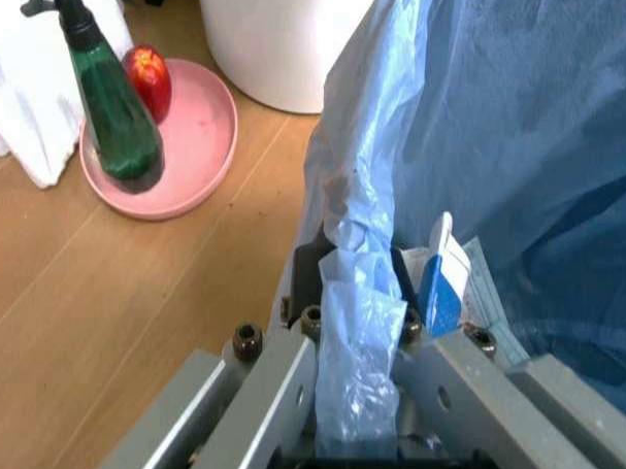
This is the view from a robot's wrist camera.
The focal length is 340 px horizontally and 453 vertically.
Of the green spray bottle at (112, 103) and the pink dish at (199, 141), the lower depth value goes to the green spray bottle.
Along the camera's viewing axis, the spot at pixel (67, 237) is 0.419 metres out.
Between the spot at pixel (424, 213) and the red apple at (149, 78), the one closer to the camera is the spot at pixel (424, 213).
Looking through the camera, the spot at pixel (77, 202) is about 0.436 metres away.
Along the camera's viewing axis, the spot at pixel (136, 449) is 0.066 metres out.
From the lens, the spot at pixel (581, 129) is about 0.183 metres away.
